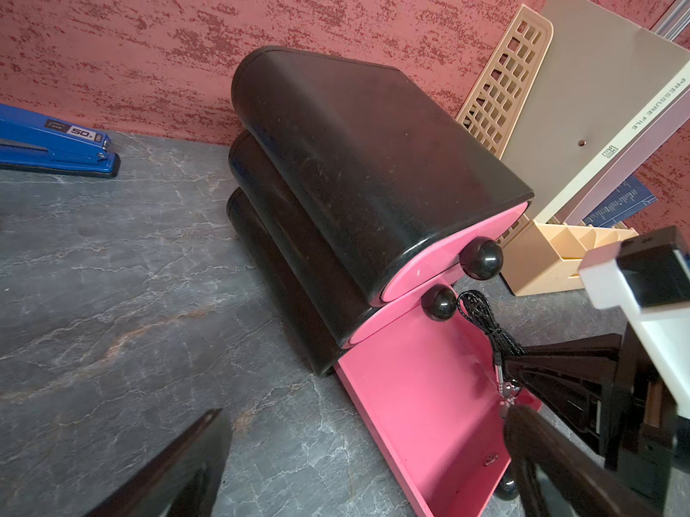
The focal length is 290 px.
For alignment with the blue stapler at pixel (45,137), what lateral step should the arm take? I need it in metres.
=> left 0.307 metres
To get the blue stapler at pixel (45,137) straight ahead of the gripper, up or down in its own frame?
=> up
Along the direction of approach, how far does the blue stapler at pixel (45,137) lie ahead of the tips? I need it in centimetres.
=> 23.1 centimetres
